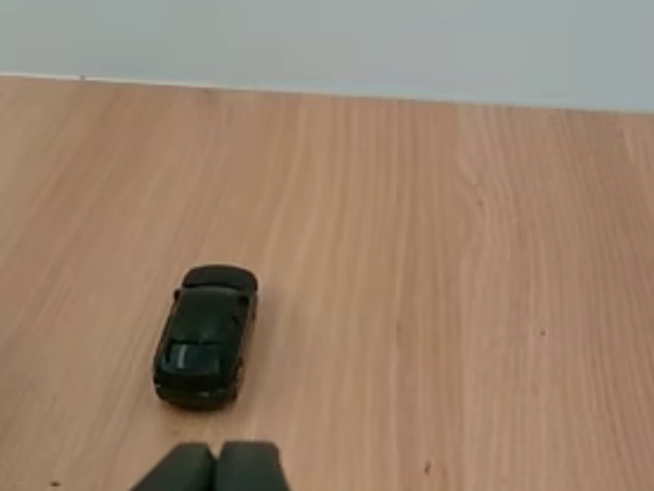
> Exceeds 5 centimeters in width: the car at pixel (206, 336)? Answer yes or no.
no
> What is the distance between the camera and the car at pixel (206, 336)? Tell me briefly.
The car at pixel (206, 336) lies at roughly 29.9 centimeters from the camera.
